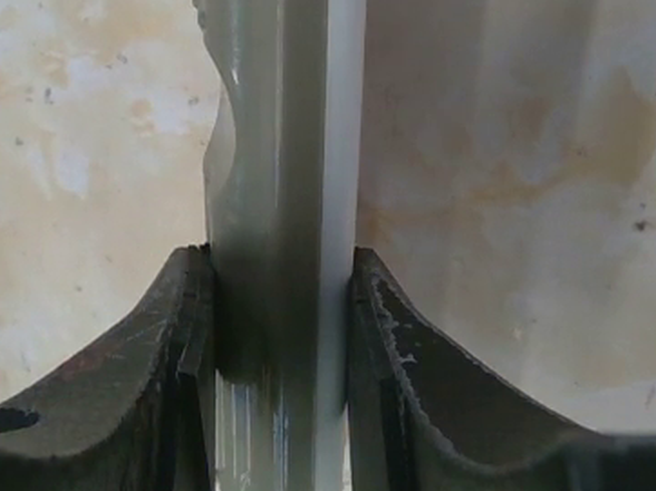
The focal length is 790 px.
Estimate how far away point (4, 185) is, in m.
0.22
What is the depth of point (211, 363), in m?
0.12
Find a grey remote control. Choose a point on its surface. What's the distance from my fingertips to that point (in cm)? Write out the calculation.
Where the fingertips would meet: at (285, 266), depth ≈ 14.9 cm
Grey remote control: at (281, 80), depth ≈ 11.5 cm
Ahead = object depth - fingertip depth = 11.5 - 14.9 = -3.4 cm
Right of the fingertips ≈ 0.0 cm
Down from the fingertips ≈ -3.2 cm
Straight-line distance = √(ahead² + right² + down²) = √((-3.4)² + 0.0² + (-3.2)²) = 4.7 cm
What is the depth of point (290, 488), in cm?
13.4
